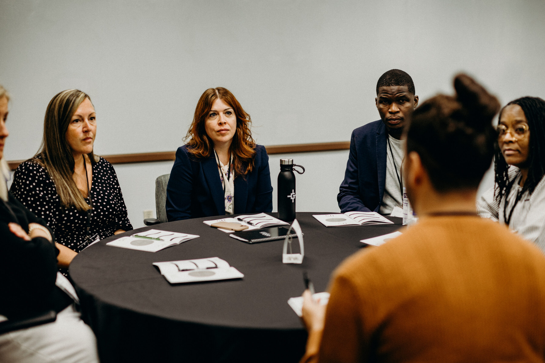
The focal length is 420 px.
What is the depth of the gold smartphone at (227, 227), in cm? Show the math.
Opposite edges: (213, 223), (246, 229)
Physical span across the view: about 15.4 cm
Apparent span = sqrt((246 - 213)^2 + (229 - 223)^2) = 34 px
Depth = focal length * physical span / apparent span = 420 * 15.4 / 34 = 190.2 cm
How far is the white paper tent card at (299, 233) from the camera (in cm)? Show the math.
Opposite edges: (294, 219), (293, 263)
Physical span across the view: about 15.3 cm
Apparent span = sqrt((294 - 293)^2 + (263 - 219)^2) = 44 px
Depth = focal length * physical span / apparent span = 420 * 15.3 / 44 = 146.0 cm
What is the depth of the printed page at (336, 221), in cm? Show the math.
Opposite edges: (312, 216), (359, 224)
Physical span across the view: about 23.2 cm
Apparent span = sqrt((359 - 312)^2 + (224 - 216)^2) = 48 px
Depth = focal length * physical span / apparent span = 420 * 23.2 / 48 = 203.0 cm
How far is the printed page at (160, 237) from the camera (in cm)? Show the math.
Opposite edges: (130, 235), (198, 236)
Physical span across the view: about 29.1 cm
Apparent span = sqrt((198 - 130)^2 + (236 - 235)^2) = 68 px
Depth = focal length * physical span / apparent span = 420 * 29.1 / 68 = 179.7 cm
